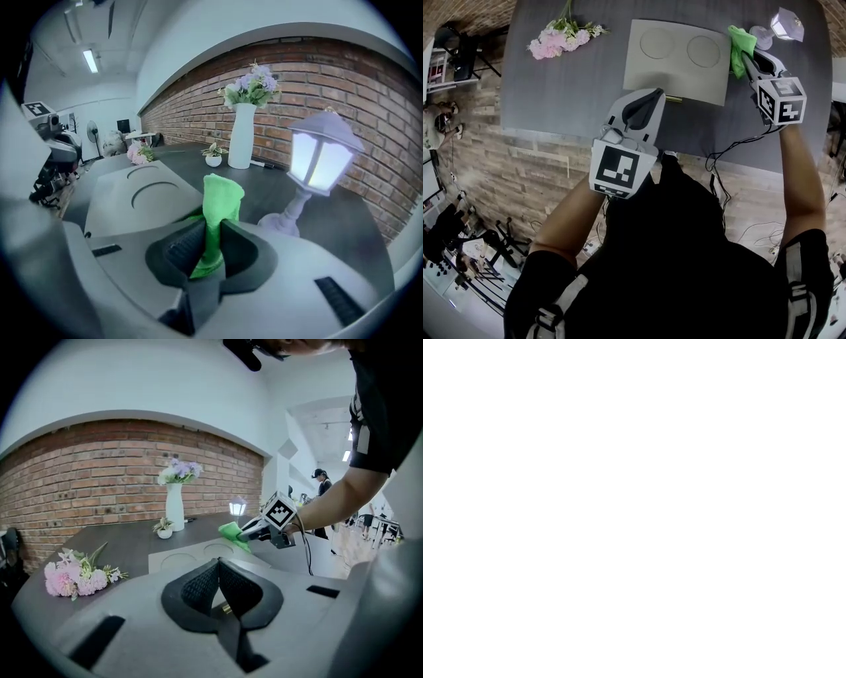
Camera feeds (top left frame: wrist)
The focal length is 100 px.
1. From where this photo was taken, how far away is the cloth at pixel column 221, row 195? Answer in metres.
0.107 m
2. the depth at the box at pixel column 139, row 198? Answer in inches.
5.3 in
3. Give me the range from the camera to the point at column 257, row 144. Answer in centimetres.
52.6 cm
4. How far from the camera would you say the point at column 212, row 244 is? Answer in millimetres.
95 mm
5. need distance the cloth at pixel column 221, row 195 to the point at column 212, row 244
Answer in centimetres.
5.6 cm
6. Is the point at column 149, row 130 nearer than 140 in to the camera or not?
Yes
